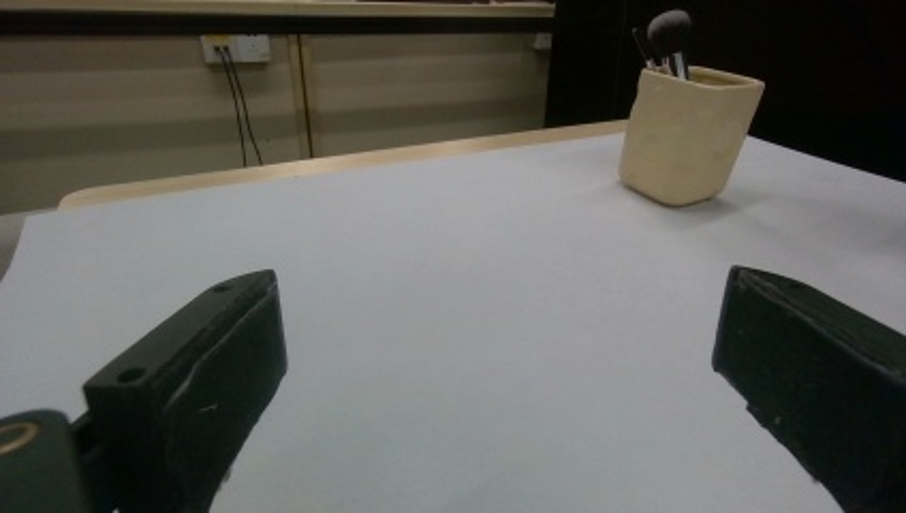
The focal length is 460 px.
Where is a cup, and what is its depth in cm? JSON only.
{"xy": [691, 116], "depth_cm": 37.7}
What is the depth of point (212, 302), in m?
0.08
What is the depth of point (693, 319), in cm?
28.4
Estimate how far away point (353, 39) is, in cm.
142.1
